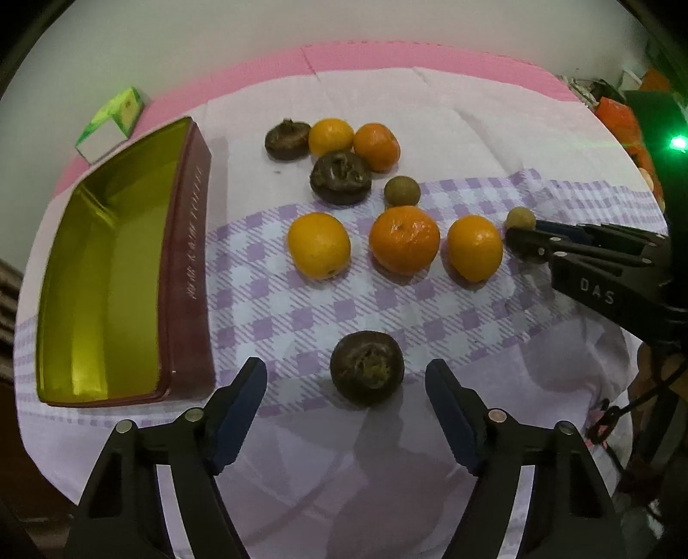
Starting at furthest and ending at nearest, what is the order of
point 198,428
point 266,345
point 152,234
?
1. point 152,234
2. point 266,345
3. point 198,428

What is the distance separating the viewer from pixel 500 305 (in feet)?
0.542

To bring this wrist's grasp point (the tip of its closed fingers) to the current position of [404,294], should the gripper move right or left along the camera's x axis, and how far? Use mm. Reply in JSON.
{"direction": "right", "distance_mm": 39}

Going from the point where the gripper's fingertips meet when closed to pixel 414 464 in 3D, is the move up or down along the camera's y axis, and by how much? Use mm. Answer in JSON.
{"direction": "down", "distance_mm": 70}

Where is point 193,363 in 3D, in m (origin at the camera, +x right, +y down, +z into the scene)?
(-0.086, 0.041, 0.128)

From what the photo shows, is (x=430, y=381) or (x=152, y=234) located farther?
(x=152, y=234)

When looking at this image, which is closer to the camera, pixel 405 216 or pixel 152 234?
pixel 405 216

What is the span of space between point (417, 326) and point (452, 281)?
4.2 centimetres

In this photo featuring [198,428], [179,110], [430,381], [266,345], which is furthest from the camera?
[179,110]

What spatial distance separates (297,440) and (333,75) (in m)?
0.420

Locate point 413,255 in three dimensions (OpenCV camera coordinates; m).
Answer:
(0.041, -0.021, 0.152)

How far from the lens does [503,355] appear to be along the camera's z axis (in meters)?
0.153

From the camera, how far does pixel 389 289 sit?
169 millimetres

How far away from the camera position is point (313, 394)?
0.147m

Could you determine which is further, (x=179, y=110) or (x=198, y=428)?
(x=179, y=110)

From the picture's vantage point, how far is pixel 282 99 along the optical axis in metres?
0.257

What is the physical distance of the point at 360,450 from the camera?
13.5 centimetres

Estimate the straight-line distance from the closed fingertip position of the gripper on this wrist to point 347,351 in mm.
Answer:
7

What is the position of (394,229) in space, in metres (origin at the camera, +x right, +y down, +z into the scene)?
(0.029, -0.036, 0.151)

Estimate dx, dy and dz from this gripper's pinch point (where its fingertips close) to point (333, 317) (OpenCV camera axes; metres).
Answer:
(-0.006, -0.018, 0.032)

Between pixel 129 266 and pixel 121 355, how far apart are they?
0.080 m

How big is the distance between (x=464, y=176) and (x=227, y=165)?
22.2cm

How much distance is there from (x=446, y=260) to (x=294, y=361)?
0.123 m

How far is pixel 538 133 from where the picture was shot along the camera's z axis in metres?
0.250

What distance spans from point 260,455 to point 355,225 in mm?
168

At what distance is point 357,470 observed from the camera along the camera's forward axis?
0.428 feet

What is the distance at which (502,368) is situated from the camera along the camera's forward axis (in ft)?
0.491
